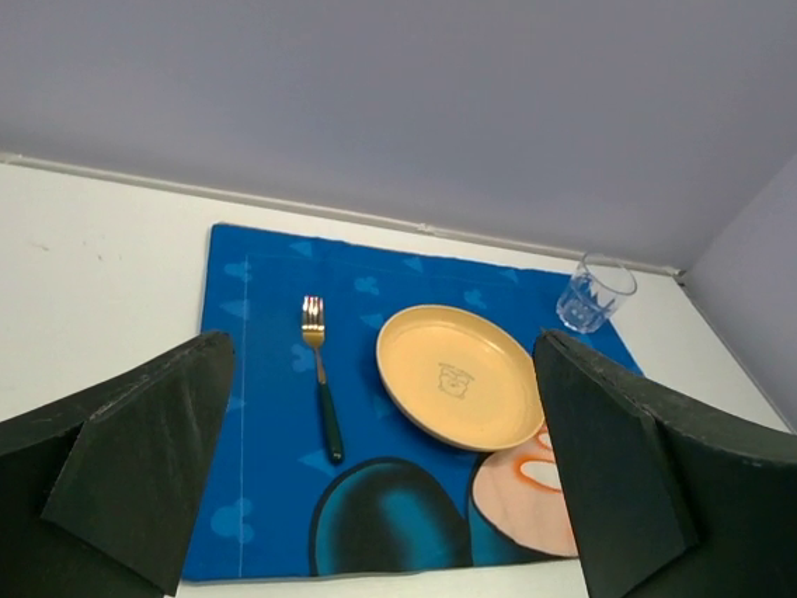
The real-world width of the plate at pixel (455, 374) is close to 196 mm.
From the look of it, the fork at pixel (312, 308) is 610 mm from the camera.
